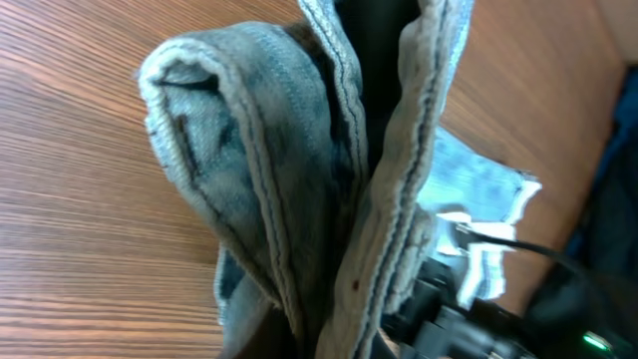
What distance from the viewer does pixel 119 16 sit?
186 millimetres

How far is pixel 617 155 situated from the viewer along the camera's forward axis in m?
0.594

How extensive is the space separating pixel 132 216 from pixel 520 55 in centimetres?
45.3

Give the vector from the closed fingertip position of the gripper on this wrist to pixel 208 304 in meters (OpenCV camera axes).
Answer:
(-0.088, 0.065, 0.162)

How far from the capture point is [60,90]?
0.589 ft

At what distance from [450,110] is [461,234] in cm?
15.4

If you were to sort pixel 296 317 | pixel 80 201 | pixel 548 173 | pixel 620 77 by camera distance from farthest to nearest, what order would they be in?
1. pixel 620 77
2. pixel 548 173
3. pixel 80 201
4. pixel 296 317

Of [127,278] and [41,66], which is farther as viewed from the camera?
[127,278]

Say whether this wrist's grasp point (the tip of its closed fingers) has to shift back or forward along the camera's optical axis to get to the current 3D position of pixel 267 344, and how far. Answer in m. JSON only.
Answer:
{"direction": "back", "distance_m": 0.036}

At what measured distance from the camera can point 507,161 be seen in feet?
1.433

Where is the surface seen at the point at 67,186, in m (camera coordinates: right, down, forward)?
(-0.151, 0.004, 0.191)

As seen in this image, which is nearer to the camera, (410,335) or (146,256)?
(146,256)

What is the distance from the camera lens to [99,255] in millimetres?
208

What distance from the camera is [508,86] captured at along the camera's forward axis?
15.67 inches

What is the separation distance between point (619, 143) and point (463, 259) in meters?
0.565

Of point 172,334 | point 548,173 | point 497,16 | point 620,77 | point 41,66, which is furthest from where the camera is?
point 620,77

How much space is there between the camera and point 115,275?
21.6cm

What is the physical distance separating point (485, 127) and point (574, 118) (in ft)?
0.786

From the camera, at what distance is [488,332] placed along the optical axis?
25.0cm

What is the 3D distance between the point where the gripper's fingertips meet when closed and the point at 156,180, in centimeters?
16.6

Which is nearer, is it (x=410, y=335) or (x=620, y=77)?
(x=410, y=335)

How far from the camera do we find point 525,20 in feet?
1.266

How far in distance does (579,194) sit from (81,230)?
2.439 ft

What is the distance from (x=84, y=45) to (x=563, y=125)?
0.602m

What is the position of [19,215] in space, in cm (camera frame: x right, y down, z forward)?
(-17.2, 2.0, 18.3)

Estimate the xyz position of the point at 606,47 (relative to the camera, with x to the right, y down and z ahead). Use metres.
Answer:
(0.456, -0.212, 0.510)

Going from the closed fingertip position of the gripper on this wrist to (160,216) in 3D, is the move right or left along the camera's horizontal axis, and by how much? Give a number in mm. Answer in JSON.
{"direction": "left", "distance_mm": 109}
